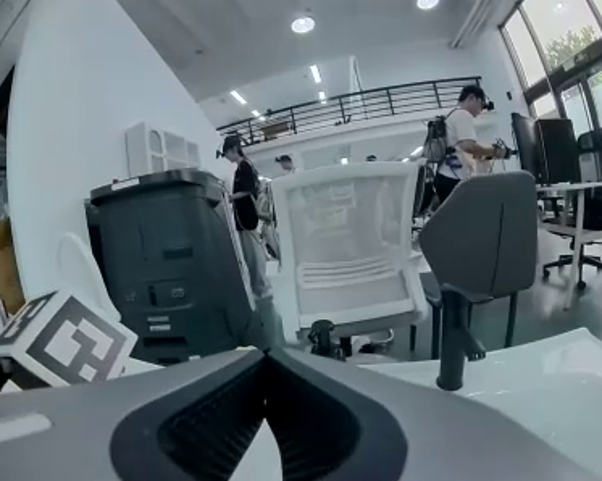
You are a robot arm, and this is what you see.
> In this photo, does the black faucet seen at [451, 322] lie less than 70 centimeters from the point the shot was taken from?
Yes.
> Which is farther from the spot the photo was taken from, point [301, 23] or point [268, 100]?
point [268, 100]
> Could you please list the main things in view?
Chairs, a large dark bin, people, a patterned cube, a dark faucet, a railing and a gripper
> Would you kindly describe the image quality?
The scene is brightly lit, but the picture looks rather soft with wide-angle distortion.
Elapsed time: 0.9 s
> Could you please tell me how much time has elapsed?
0.9 s
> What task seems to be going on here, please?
Unclear; the gripper is empty while people with headgear stand nearby
